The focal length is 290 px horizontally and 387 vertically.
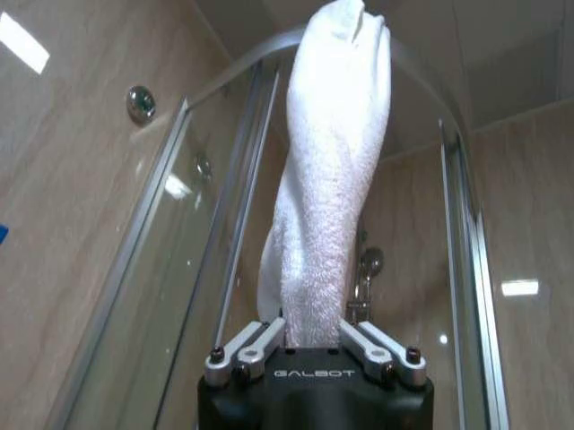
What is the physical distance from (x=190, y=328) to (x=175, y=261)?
0.423 meters

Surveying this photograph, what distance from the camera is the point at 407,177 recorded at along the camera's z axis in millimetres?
1453

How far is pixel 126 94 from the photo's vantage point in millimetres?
944

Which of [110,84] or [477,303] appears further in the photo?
[110,84]

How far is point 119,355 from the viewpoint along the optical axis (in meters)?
0.777

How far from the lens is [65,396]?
71.9 cm

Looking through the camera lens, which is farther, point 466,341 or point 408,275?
point 408,275

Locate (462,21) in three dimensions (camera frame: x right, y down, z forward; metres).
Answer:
(0.620, -0.536, 1.060)

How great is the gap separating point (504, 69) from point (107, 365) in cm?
154.5

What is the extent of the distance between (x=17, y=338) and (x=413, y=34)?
1.397 metres

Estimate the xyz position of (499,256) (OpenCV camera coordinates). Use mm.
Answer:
(773, 107, 1086)

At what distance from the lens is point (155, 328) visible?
84.1 cm

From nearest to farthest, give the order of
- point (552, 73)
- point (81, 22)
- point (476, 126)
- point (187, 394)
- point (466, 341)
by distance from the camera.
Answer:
point (187, 394) < point (466, 341) < point (81, 22) < point (552, 73) < point (476, 126)

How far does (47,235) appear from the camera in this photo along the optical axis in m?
0.729

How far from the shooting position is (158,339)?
2.698ft

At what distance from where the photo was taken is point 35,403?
0.675 metres

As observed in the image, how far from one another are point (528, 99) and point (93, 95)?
5.226 ft
